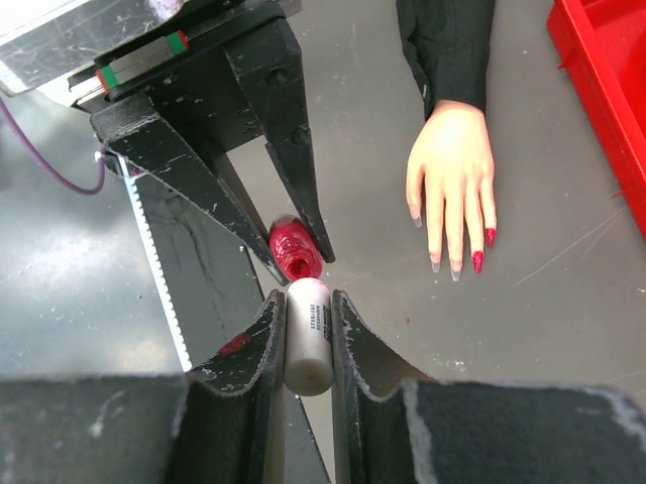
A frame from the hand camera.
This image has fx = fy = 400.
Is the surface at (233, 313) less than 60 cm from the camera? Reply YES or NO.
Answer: YES.
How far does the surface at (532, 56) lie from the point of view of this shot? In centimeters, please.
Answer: Roughly 42.8 cm.
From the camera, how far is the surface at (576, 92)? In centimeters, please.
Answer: Roughly 41.3 cm.
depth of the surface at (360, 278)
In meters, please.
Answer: Roughly 0.451 m.
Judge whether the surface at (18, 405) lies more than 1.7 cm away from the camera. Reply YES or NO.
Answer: YES.
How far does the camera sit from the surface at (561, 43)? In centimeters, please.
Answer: Roughly 40.4 cm.
